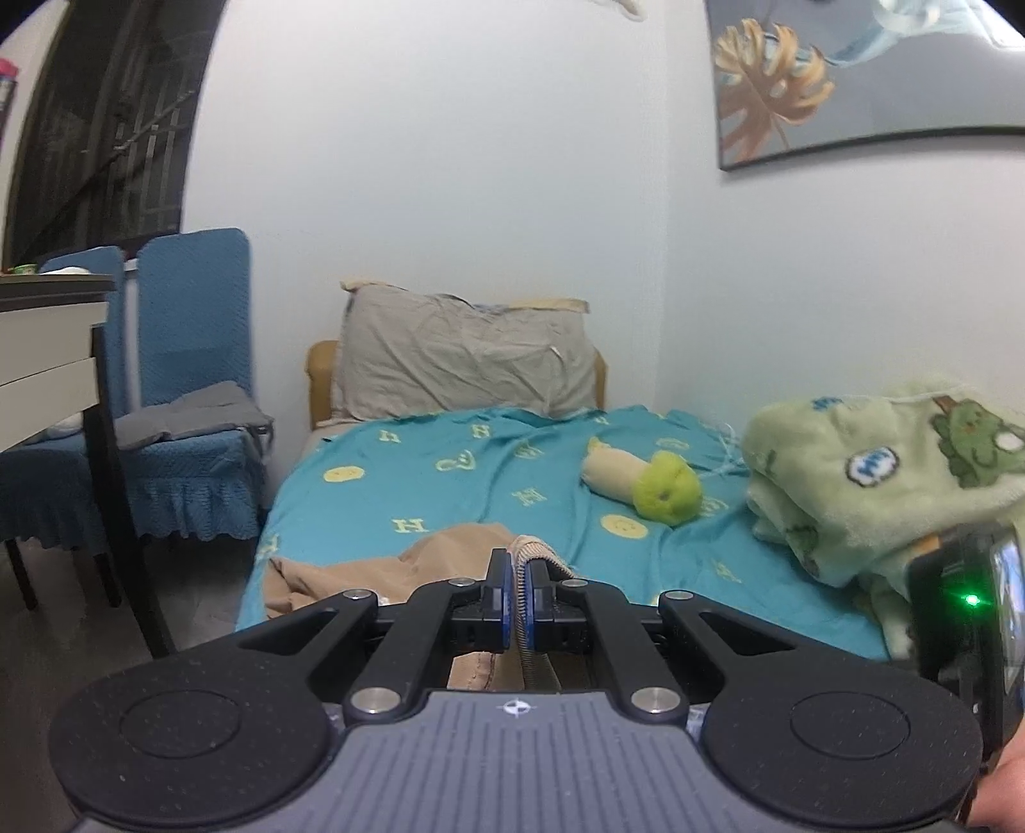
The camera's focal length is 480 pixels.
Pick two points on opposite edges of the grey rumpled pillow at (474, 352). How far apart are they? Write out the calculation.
True size ≈ 68.6 cm
Edge pixels: (337, 352), (595, 352)
Apparent size = 595 - 337 = 258 px
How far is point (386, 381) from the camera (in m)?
1.098
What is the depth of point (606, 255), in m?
1.416
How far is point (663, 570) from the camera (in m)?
0.533
